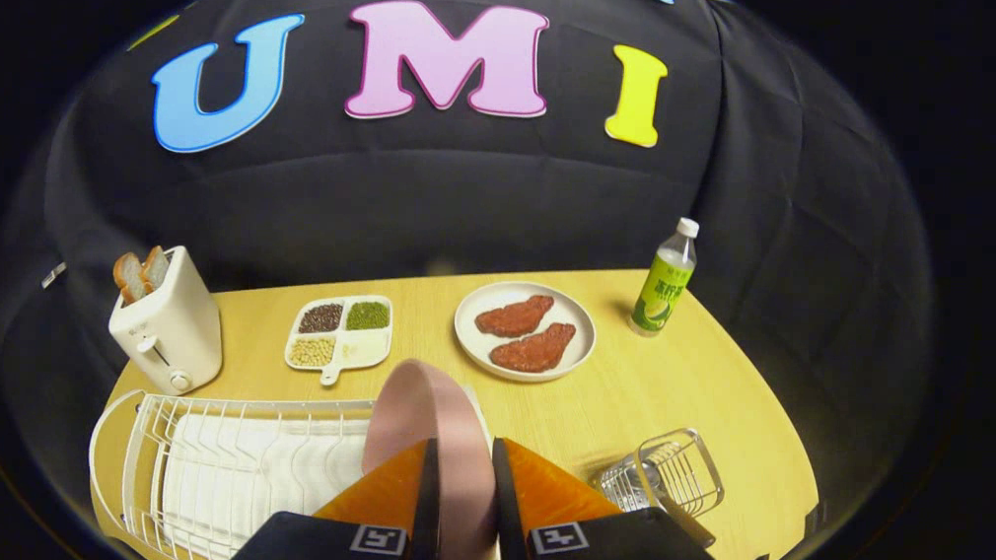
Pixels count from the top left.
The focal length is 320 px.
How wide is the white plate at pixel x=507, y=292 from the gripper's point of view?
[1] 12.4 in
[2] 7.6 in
[2] 7.6 in
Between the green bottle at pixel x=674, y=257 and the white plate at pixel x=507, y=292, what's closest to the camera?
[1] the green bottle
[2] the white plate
[1] the green bottle
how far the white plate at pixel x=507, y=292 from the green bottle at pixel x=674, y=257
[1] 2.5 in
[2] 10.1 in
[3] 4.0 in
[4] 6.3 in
[2] 10.1 in
